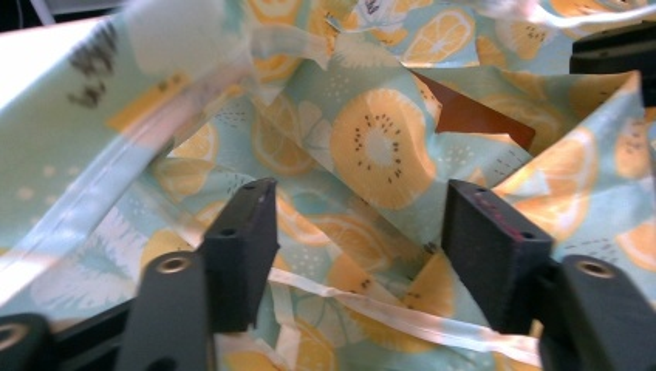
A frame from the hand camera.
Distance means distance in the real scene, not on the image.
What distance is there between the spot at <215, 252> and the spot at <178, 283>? I'd say 1.0cm.
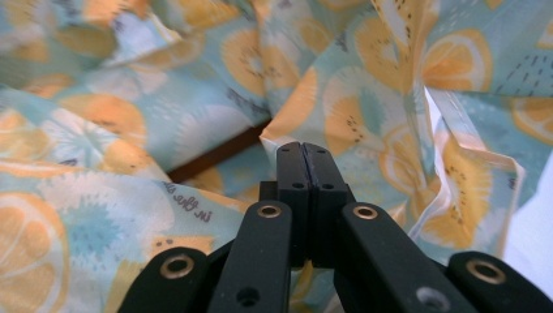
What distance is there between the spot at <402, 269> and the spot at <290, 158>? I'd say 5.3cm.
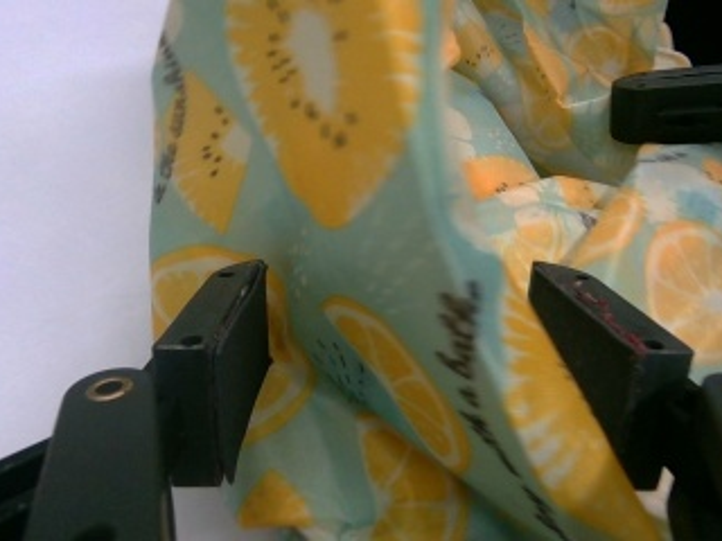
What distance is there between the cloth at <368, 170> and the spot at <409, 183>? I'd say 0.8cm.
